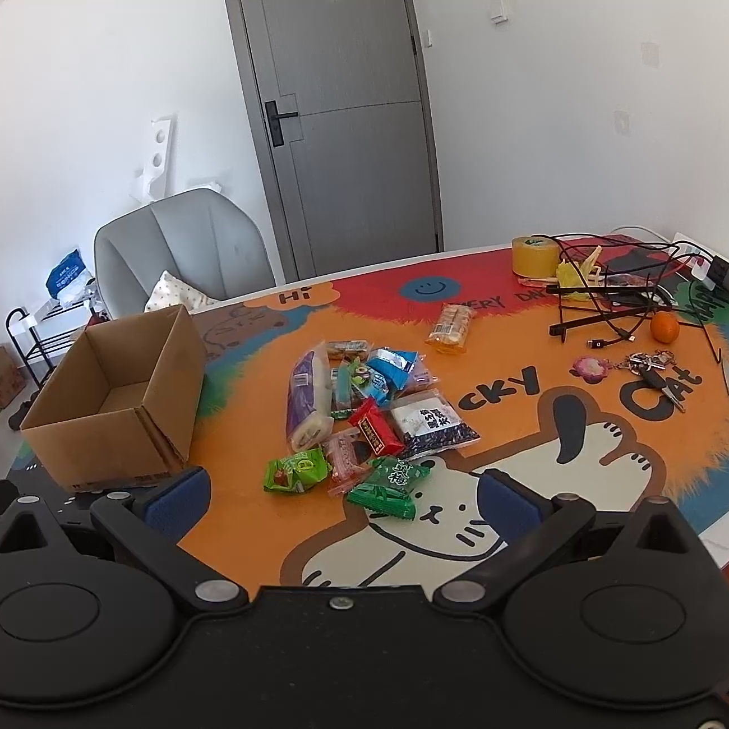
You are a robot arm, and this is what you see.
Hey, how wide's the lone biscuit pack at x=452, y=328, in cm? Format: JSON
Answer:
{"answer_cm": 4.1}
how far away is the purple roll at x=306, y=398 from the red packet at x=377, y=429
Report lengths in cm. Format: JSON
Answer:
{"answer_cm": 7.6}
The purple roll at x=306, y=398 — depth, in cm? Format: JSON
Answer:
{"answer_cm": 39.6}
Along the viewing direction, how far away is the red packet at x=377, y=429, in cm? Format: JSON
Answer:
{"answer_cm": 36.8}
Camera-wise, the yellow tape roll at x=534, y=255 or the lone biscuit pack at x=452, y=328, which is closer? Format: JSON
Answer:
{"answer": "lone biscuit pack"}
